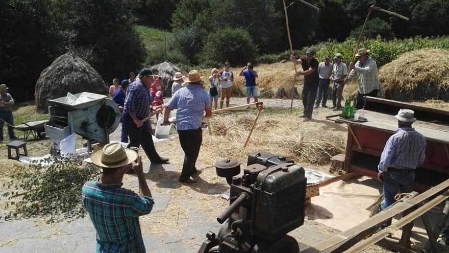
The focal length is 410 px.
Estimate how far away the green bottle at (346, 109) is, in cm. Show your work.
Edge pixels: (347, 99), (345, 118)
Actual size ≈ 30.9 cm
Apparent size = √((347 − 345)² + (118 − 99)²) = 19 px
Depth = focal length × actual size / apparent size = 410 × 30.9 / 19 = 666.8 cm
